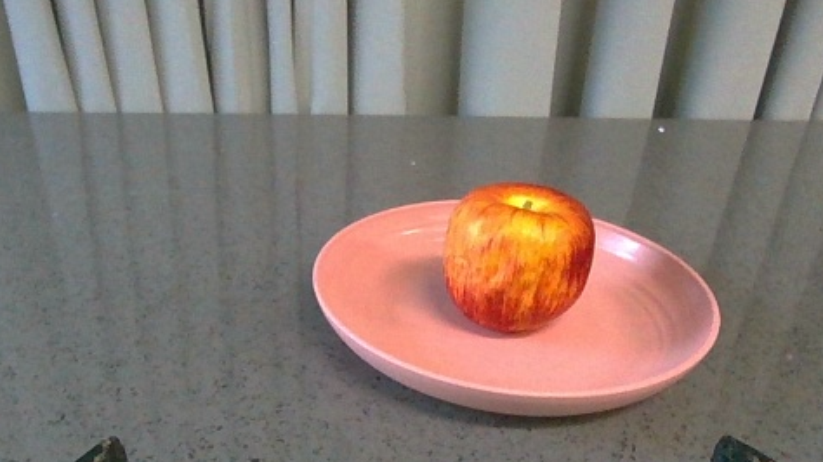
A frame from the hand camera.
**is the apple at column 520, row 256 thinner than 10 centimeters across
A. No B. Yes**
B

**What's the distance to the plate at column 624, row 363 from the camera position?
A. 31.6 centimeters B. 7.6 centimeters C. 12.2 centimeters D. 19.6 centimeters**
A

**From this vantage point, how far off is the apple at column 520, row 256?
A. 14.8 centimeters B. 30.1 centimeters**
B

